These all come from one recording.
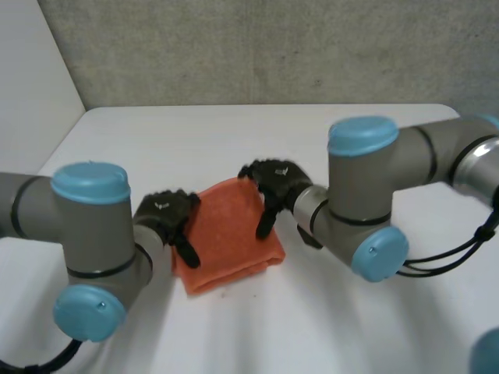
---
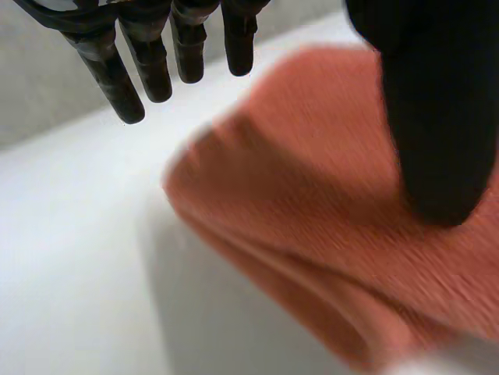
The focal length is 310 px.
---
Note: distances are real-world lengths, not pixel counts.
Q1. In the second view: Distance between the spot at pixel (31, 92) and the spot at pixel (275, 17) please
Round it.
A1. 52 cm

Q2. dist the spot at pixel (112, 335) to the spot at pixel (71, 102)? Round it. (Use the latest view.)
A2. 48 cm

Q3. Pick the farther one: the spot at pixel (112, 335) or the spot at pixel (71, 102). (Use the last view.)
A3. The spot at pixel (71, 102)

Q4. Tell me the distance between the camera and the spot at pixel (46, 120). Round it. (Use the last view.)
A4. 59 cm

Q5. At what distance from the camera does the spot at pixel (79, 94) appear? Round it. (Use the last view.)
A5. 59 cm

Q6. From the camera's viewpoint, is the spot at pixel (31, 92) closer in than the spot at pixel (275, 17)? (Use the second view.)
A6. Yes

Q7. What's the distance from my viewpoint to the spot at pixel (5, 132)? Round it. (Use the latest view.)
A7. 57 cm

